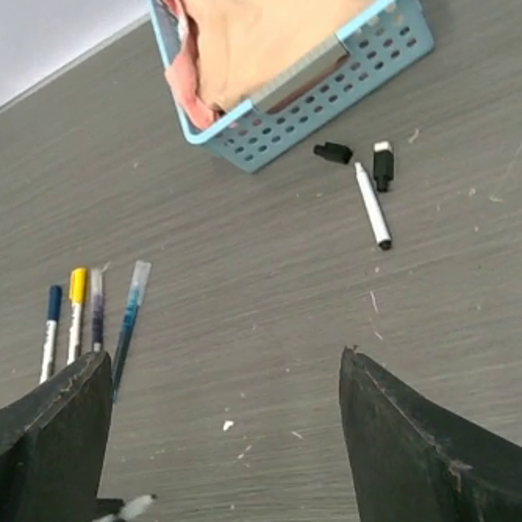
### Would a move to the left bring the gripper in line with the basket @ (388, 38)? (yes/no)
no

### Guess how far the basket @ (388, 38) is from the lens. Answer in a sentence.
The basket @ (388, 38) sits about 46.4 cm away.

